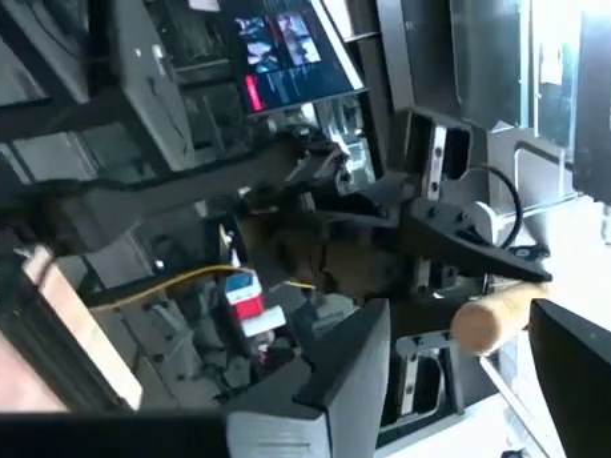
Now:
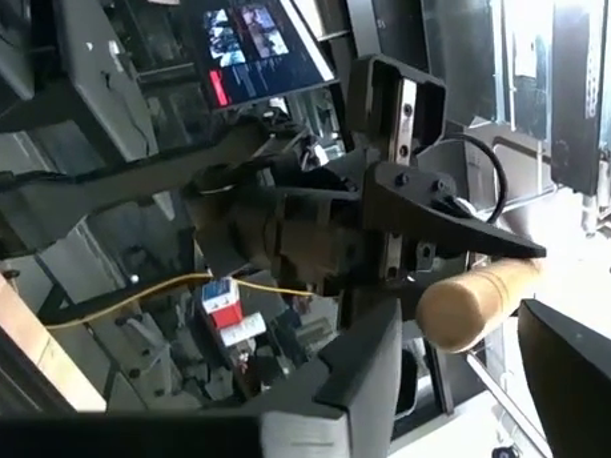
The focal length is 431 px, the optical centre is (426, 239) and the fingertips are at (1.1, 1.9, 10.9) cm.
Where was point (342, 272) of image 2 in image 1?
[382, 290]
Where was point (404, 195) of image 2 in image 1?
[434, 226]
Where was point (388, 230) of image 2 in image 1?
[419, 254]
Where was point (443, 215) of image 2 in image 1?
[467, 243]
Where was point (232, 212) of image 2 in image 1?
[280, 232]
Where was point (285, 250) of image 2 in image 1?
[328, 268]
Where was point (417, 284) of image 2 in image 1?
[443, 300]
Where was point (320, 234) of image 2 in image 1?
[361, 257]
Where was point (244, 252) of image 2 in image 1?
[290, 267]
